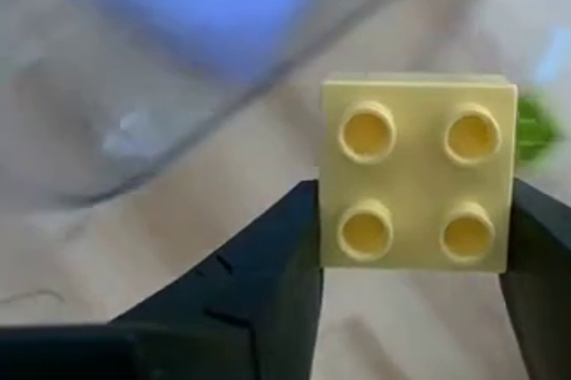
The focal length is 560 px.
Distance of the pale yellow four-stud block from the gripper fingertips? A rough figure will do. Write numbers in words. two centimetres
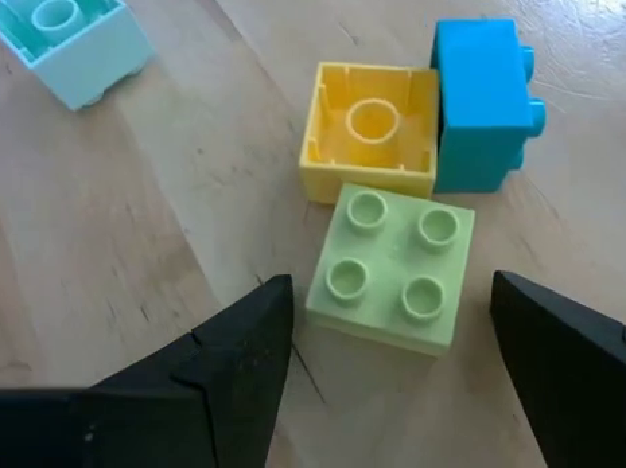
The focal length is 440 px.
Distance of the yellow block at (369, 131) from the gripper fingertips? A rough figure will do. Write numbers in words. four centimetres
